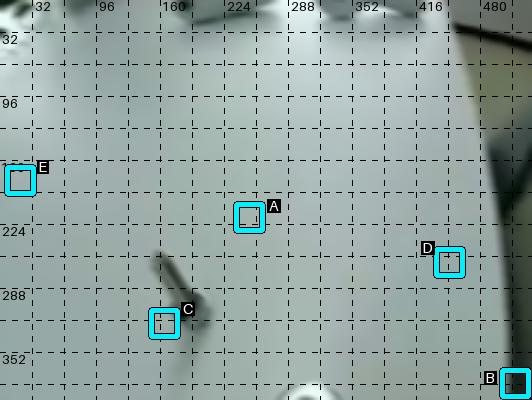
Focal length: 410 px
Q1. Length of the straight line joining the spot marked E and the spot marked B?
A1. 43.9 cm

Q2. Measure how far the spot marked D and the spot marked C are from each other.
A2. 17.7 cm

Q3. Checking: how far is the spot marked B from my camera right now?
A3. 18.7 cm

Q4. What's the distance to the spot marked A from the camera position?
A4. 27.0 cm

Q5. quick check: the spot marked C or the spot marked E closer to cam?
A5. the spot marked C

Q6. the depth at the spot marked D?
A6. 23.0 cm

